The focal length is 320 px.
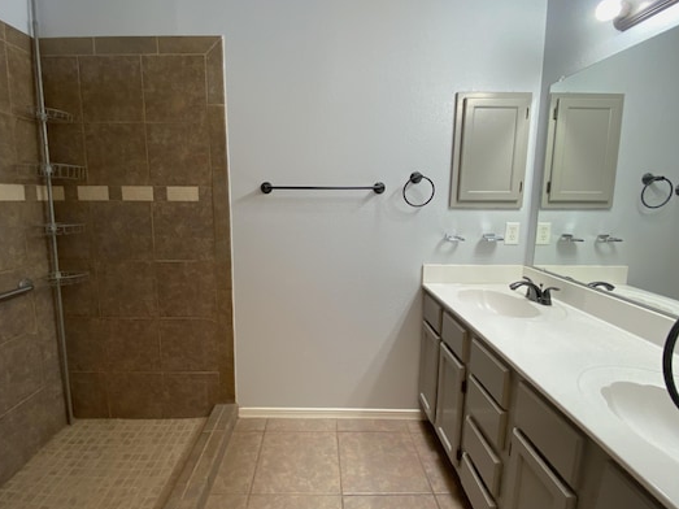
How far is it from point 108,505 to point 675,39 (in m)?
2.90

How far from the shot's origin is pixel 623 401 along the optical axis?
3.27 ft

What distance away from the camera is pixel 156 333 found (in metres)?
1.86

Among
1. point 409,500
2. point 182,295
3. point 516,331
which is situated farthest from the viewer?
point 182,295

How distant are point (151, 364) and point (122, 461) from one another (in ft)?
1.60

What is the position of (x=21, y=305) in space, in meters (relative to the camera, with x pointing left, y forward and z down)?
(1.64, 1.55, 0.26)

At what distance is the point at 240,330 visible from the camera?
75.6 inches

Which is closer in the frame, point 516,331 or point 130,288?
point 516,331

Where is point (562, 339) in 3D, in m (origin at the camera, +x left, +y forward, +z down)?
(-0.82, 1.27, 0.31)

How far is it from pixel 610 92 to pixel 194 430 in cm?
267

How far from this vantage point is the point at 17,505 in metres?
1.37

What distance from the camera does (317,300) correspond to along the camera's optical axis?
1933mm

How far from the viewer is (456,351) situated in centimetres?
152

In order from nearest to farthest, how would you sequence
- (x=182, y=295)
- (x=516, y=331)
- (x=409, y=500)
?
(x=516, y=331) < (x=409, y=500) < (x=182, y=295)

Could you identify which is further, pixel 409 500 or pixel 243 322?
pixel 243 322

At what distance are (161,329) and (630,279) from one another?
2.30 meters

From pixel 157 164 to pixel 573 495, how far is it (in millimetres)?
2112

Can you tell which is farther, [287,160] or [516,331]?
[287,160]

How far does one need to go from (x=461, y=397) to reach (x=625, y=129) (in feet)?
4.24

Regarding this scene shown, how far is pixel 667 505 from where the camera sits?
24.8 inches

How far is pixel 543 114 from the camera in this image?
181cm

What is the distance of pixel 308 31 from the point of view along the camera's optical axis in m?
1.70

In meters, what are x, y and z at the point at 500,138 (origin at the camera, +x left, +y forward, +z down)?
(-0.87, 1.83, -0.64)
